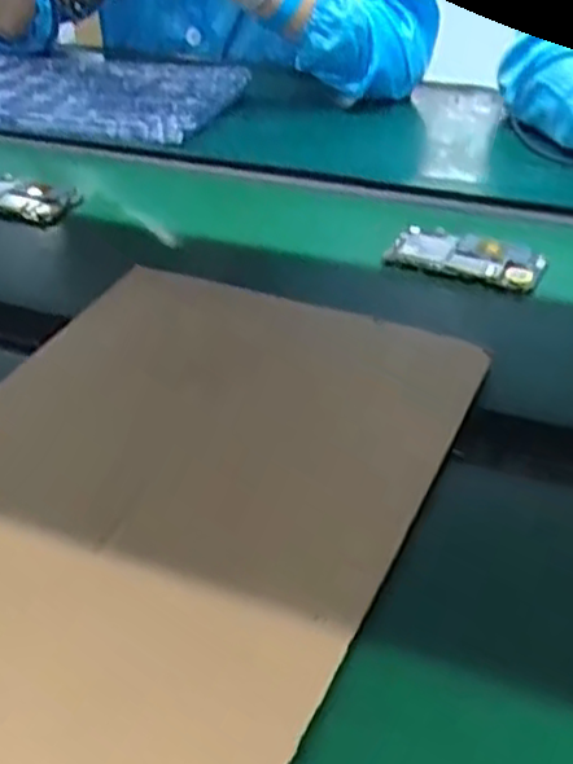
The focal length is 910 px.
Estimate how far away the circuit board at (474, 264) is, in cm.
74.6
